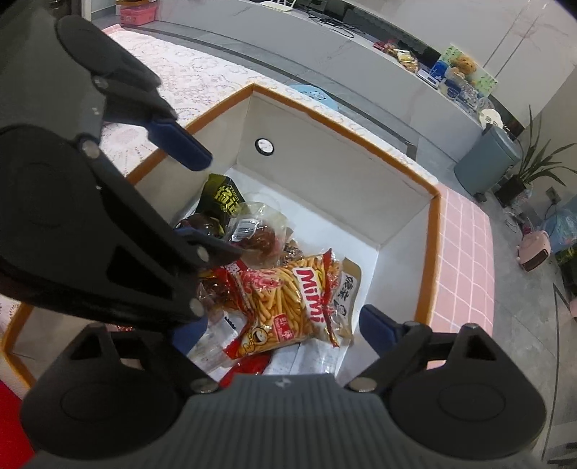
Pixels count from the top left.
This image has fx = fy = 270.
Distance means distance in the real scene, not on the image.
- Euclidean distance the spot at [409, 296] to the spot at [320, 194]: 6.1 in
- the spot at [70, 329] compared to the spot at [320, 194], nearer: The spot at [70, 329]
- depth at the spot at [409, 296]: 7.8 in
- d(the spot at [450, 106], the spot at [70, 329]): 68.3 in
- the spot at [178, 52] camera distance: 17.7 in
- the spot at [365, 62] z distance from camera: 49.2 in
